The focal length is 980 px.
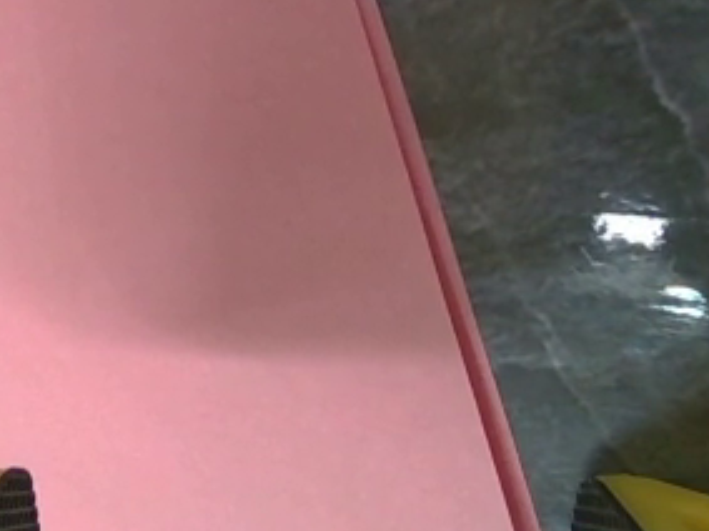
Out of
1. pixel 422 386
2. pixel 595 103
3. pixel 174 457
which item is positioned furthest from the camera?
pixel 174 457

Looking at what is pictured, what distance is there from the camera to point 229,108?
0.298ft

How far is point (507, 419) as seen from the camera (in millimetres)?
95

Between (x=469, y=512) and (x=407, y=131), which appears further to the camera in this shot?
(x=469, y=512)

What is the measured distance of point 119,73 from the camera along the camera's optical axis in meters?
0.10

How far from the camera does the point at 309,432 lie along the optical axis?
109 millimetres

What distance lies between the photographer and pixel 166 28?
0.09 meters

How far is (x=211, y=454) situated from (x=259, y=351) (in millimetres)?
19

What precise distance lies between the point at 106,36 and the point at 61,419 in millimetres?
56

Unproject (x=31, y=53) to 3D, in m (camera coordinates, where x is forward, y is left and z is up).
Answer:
(0.098, 0.034, 0.022)

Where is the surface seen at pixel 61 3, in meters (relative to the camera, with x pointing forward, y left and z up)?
(0.093, 0.029, 0.026)

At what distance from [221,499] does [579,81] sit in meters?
0.07

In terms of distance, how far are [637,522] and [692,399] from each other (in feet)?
0.04

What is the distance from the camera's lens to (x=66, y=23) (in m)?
0.09

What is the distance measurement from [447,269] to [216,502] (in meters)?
0.05

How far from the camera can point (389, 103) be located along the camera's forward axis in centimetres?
8.3

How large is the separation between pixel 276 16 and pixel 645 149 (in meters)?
0.03

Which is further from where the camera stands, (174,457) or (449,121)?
(174,457)

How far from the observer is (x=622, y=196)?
0.256 feet

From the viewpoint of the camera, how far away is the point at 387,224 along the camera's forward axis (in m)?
0.09

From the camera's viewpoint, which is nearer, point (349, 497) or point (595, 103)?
point (595, 103)

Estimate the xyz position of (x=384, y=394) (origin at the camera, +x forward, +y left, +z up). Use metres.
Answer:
(0.101, -0.003, -0.013)

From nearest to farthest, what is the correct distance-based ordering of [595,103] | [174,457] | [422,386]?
[595,103] → [422,386] → [174,457]
